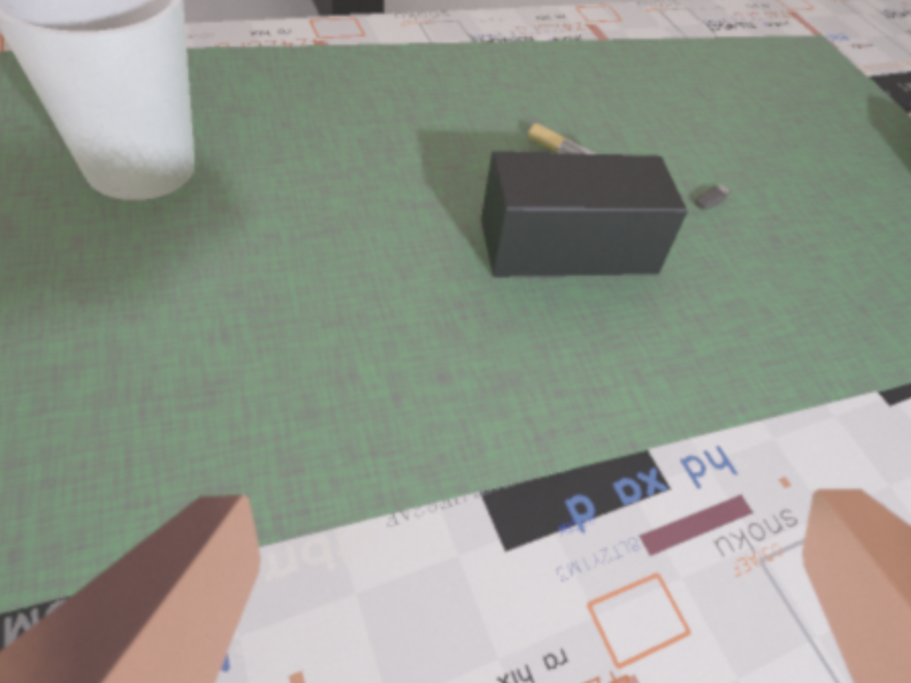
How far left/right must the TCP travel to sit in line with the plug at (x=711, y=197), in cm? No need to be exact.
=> 11 cm right
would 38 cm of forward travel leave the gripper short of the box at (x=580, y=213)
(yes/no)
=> no
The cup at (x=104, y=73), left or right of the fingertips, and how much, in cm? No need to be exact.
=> 17 cm left
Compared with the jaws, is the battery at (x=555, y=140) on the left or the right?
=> right
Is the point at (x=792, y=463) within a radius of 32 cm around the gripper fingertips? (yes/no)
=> yes
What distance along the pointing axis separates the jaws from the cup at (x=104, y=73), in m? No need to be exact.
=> 0.22 m
